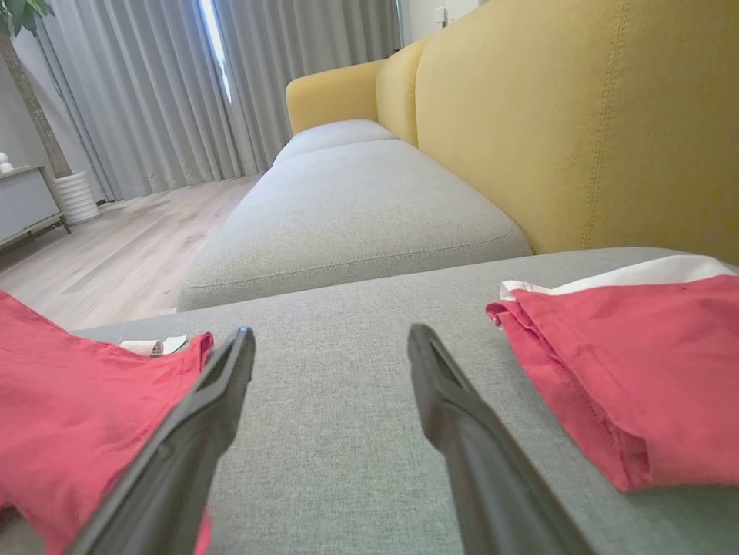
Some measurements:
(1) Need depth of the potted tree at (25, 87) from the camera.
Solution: 249.2 centimetres
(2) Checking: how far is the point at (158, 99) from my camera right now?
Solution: 319.1 centimetres
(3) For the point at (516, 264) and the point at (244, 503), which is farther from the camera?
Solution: the point at (516, 264)
